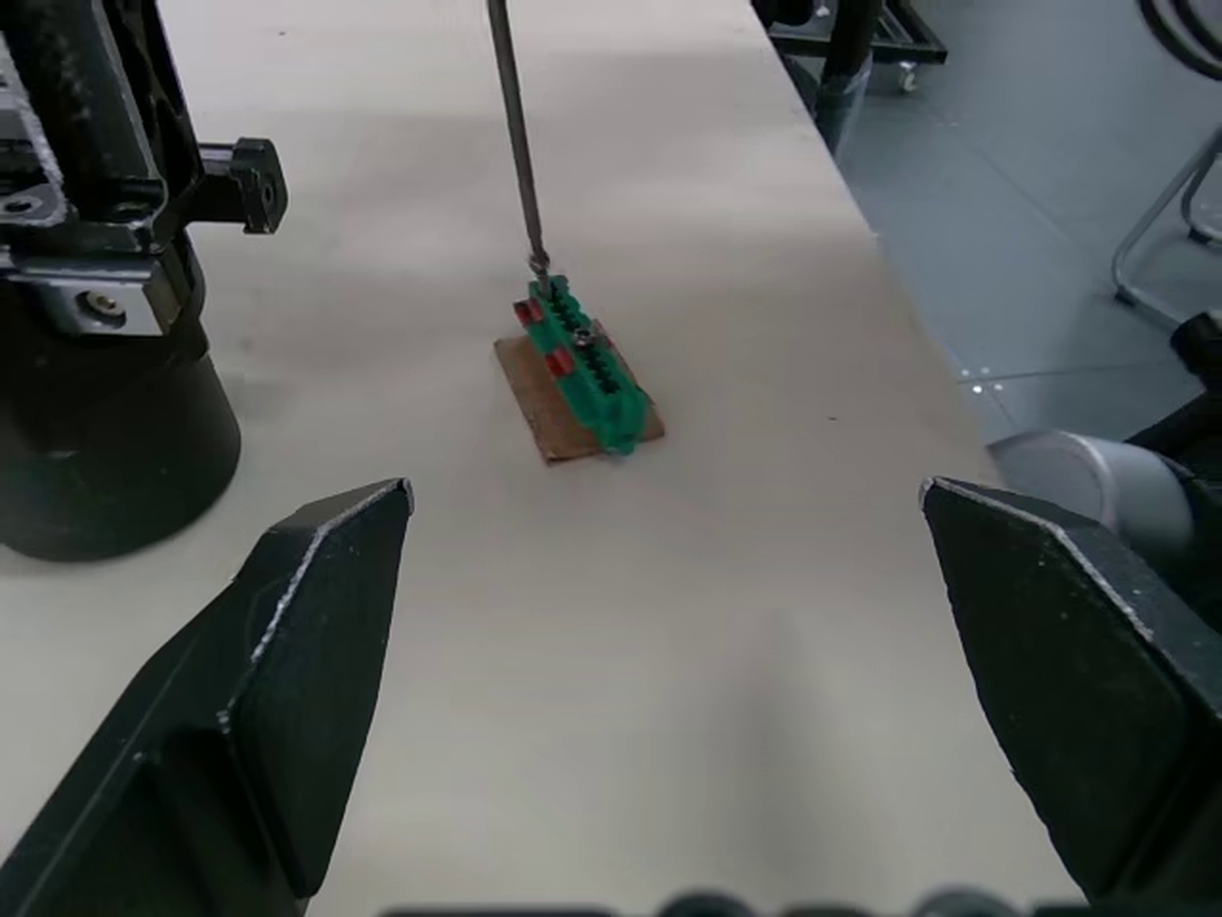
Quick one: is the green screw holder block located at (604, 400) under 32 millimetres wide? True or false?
true

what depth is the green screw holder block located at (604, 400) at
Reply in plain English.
Roughly 155 millimetres.

